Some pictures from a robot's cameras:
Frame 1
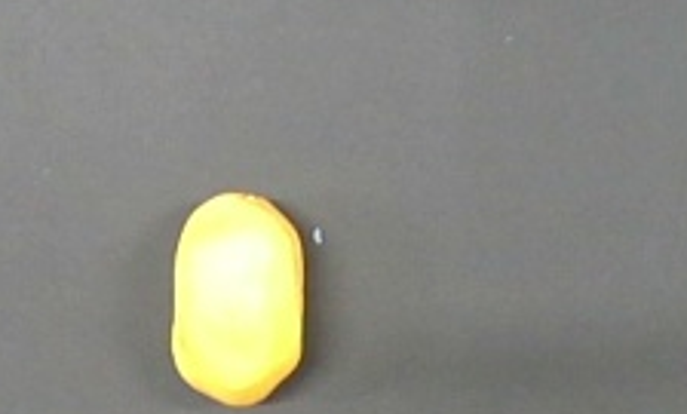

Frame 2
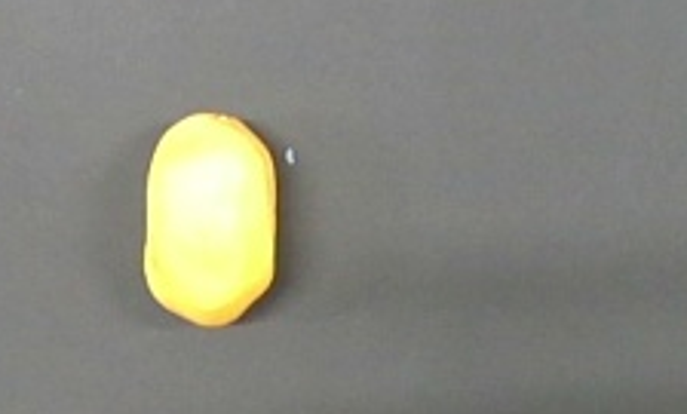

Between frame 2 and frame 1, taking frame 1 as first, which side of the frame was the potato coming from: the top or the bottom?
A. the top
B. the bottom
B
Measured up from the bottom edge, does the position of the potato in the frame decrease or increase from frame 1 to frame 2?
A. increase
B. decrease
A
